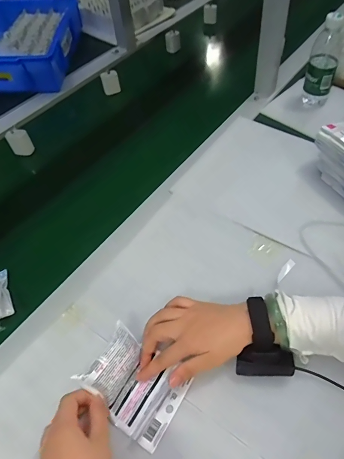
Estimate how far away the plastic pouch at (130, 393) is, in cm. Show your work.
Edge pixels: (72, 375), (157, 445)
True span ~ 13.8 cm
Apparent span = sqrt((157 - 72)**2 + (445 - 375)**2) = 110 px
Focal length ~ 340 px
Distance from the camera = focal length * true span / apparent span = 340 * 13.8 / 110 = 42.7 cm
